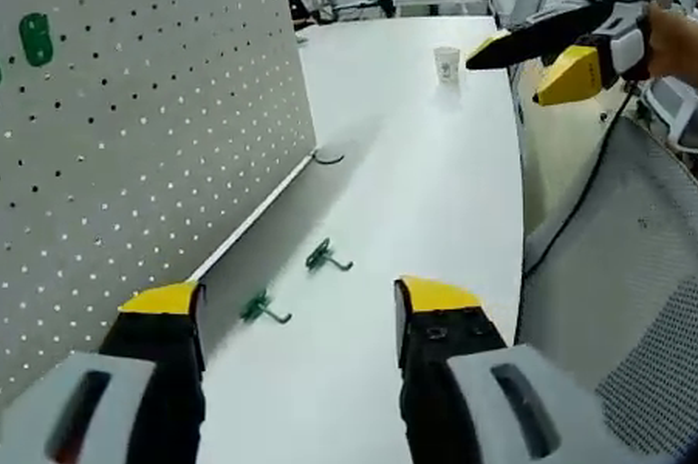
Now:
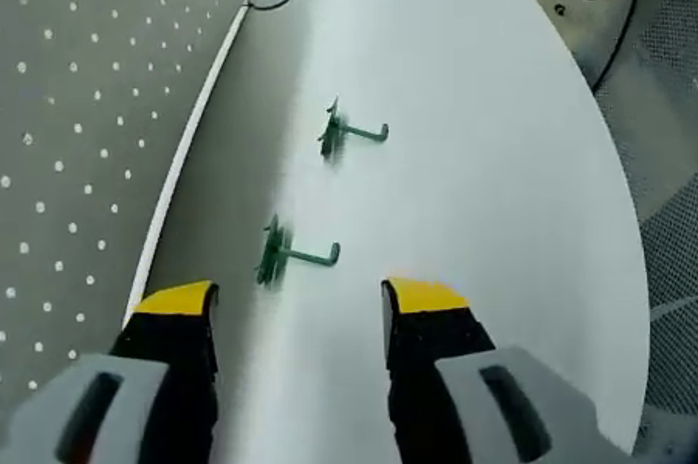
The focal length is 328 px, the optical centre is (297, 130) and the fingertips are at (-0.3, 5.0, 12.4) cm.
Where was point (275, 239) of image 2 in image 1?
[260, 298]
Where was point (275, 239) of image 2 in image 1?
[260, 298]
